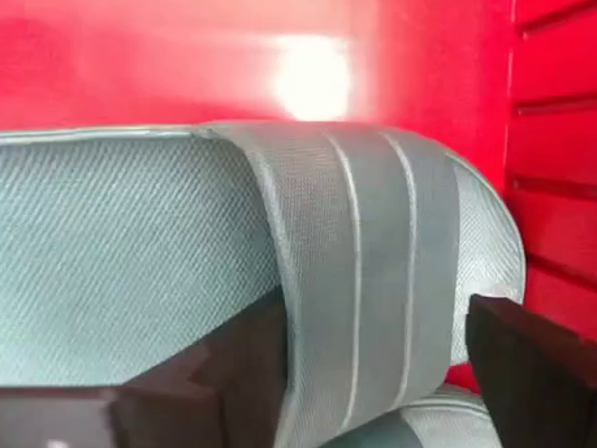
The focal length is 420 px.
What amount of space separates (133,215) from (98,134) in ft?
0.06

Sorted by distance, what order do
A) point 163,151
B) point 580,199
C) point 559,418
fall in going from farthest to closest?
point 580,199, point 163,151, point 559,418

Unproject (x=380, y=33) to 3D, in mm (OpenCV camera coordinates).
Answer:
(33, -76, 166)

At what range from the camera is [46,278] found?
100mm

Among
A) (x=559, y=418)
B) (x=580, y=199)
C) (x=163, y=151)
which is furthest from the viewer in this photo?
(x=580, y=199)

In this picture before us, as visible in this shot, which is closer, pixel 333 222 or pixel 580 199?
pixel 333 222

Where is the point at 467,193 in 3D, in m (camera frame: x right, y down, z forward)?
(0.055, -0.010, 0.133)

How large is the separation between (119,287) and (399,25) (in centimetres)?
14.1

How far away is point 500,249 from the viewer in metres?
0.14

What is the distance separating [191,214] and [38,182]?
0.03m

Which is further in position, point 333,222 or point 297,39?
point 297,39

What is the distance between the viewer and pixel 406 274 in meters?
0.12

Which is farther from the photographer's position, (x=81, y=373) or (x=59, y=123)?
(x=59, y=123)

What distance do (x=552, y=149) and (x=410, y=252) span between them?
8.6cm

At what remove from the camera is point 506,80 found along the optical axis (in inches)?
6.92

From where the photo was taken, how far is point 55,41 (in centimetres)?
15.0

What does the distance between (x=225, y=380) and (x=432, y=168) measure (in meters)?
0.09

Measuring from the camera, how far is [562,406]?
0.06m

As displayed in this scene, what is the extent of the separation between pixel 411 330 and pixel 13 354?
10.1cm

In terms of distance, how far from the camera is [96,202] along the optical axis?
0.320 ft

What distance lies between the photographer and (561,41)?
0.15 m

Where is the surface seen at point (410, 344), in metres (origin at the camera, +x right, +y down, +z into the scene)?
(0.033, 0.036, 0.122)

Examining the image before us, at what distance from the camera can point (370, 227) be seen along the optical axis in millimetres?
106
